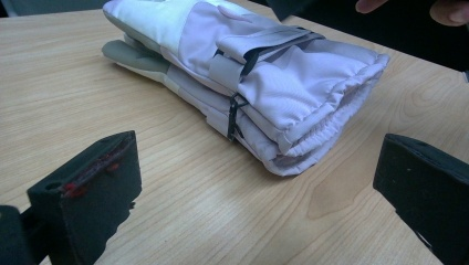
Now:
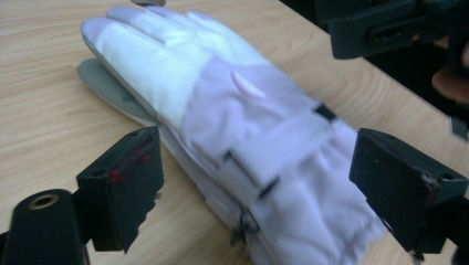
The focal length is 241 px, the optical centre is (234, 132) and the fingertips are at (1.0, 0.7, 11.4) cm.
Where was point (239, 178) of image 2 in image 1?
[225, 65]
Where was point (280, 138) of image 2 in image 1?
[259, 34]
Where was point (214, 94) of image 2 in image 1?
[204, 22]
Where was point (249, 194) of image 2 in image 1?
[234, 75]
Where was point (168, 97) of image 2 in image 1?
[167, 29]
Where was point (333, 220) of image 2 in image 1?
[314, 86]
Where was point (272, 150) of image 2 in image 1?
[252, 39]
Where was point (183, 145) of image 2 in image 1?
[183, 65]
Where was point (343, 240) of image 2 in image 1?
[324, 95]
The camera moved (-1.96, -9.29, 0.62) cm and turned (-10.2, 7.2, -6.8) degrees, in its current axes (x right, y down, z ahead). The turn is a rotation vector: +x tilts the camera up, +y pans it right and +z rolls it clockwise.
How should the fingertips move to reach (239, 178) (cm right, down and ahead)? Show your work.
Same point in image 1: (225, 65)
Lens distortion: small
Without the rotation = (225, 65) rotated by (10.2, -7.2, 6.8) degrees = (204, 12)
Shift in y = 12 - 178 = -166 px
Pixels from centre = 12 - 132 = -120 px
Depth = (focal length * move down - pixels from centre * move ahead) / shift = (241 * (-9.29) - (-120) * 0.62) / (-166) = (-2238.89 - (-74.4)) / (-166) = -2164.49 / (-166) = 13.0 cm
Right of the camera = (x - centre x) * depth / focal length = (239 - 234) * 13.0 / 241 = 0.3 cm
Down from the camera = (y - centre y) * depth / focal length = (178 - 132) * 13.0 / 241 = 2.5 cm
From the fingertips = (right, down, depth) - fingertips = (0.3, 2.5, 13.0) - (1.0, 0.7, 11.4) = (-0.7, 1.8, 1.6) cm
If I closed now, would that point be between the fingertips? no
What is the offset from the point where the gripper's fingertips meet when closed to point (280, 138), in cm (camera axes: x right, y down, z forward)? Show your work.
Same point in image 1: (259, 34)
Lens distortion: small
Without the rotation = (259, 34) rotated by (10.2, -7.2, 6.8) degrees = (245, -17)
Shift in y = -17 - 138 = -155 px
Pixels from centre = -17 - 132 = -149 px
Depth = (focal length * move down - pixels from centre * move ahead) / shift = (241 * (-9.29) - (-149) * 0.62) / (-155) = (-2238.89 - (-92.38)) / (-155) = -2146.51 / (-155) = 13.8 cm
Right of the camera = (x - centre x) * depth / focal length = (280 - 234) * 13.8 / 241 = 2.6 cm
Down from the camera = (y - centre y) * depth / focal length = (138 - 132) * 13.8 / 241 = 0.3 cm
From the fingertips = (right, down, depth) - fingertips = (2.6, 0.3, 13.8) - (1.0, 0.7, 11.4) = (1.6, -0.4, 2.4) cm
If I closed now, would that point be between the fingertips? no
